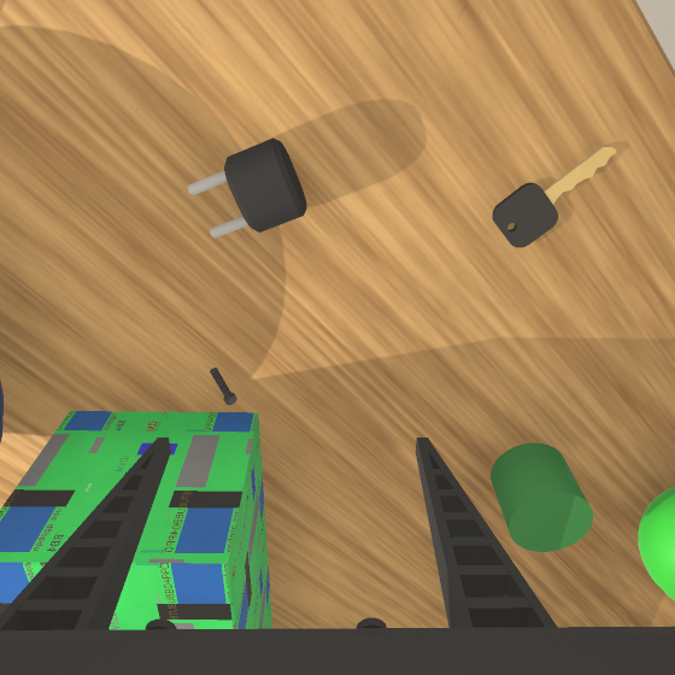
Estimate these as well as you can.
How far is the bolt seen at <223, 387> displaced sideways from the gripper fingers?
Left 1.7 inches.
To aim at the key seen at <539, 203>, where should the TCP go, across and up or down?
Right 3.9 inches, up 1.6 inches.
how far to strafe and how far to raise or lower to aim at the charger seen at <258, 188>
Left 0.6 inches, up 2.0 inches.
